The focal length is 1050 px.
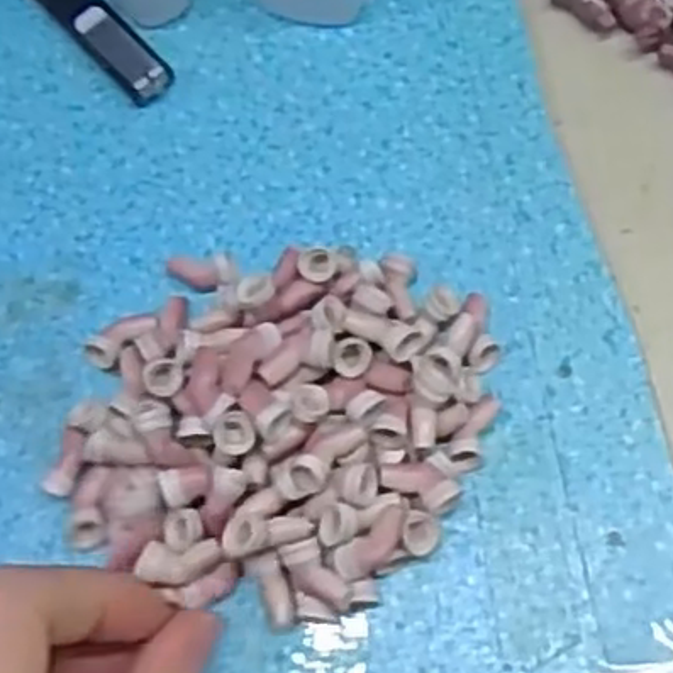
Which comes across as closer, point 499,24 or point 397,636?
point 397,636

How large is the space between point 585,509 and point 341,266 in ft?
0.289

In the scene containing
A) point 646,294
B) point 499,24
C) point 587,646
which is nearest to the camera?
point 587,646

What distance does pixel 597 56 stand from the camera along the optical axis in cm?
30.3

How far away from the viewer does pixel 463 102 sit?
0.304 m

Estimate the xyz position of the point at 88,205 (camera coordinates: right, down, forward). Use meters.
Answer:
(-0.071, -0.038, 0.308)

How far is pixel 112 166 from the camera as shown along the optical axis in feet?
1.024

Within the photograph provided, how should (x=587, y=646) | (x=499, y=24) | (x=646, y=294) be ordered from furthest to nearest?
(x=499, y=24), (x=646, y=294), (x=587, y=646)

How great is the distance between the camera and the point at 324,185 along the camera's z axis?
0.991 feet

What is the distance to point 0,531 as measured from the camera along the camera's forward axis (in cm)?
28.1

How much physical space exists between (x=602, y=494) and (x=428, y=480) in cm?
4.5

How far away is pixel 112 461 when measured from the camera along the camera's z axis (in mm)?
276

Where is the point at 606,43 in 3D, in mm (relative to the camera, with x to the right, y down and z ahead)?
(81, -88, 304)

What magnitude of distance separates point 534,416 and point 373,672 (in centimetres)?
7.3

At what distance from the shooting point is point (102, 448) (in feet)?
0.897

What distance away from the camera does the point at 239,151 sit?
1.012ft

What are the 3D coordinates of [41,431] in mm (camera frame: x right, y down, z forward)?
(-77, 24, 288)

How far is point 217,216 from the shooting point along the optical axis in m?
0.303

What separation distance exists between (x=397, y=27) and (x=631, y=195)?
0.292 feet

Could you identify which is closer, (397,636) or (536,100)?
(397,636)

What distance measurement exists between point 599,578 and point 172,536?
10.4 cm

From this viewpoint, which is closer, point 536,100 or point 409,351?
point 409,351
